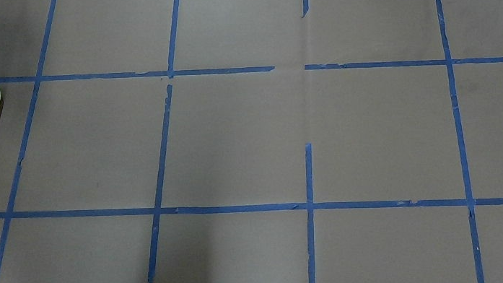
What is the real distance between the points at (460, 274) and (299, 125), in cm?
33.0
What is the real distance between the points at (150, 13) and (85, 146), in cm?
27.0
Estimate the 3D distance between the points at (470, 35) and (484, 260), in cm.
38.0
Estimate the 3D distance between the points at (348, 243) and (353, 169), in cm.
11.3
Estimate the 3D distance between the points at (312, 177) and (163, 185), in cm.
24.0
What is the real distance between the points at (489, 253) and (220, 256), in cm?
40.1
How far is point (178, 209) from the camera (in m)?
0.796
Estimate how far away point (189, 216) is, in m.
0.790
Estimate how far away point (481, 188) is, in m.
0.780
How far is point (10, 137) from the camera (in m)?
0.864
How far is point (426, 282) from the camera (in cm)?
73.4
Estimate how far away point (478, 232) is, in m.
0.756
